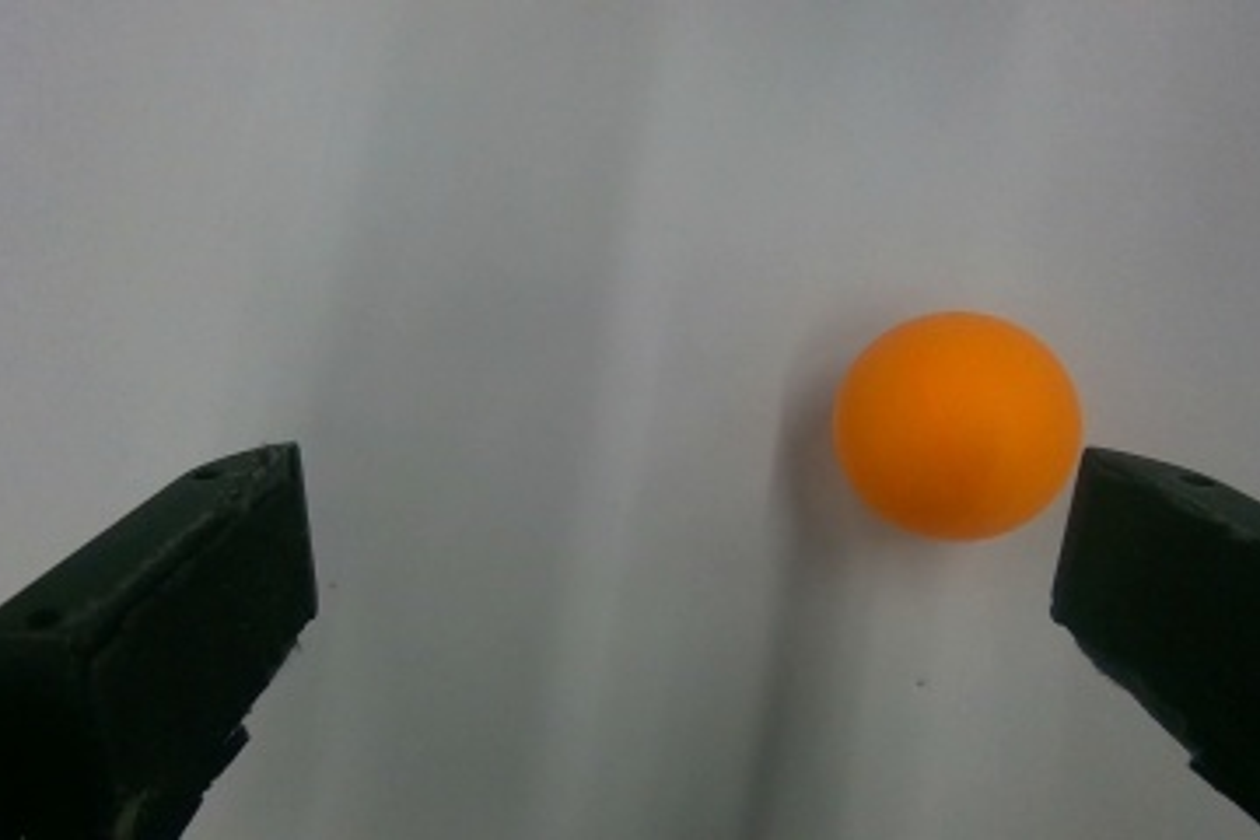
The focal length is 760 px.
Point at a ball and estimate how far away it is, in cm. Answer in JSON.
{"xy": [957, 421], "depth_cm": 12.2}
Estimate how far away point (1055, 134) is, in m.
0.162
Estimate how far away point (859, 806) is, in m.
0.151
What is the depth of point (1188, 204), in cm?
15.6
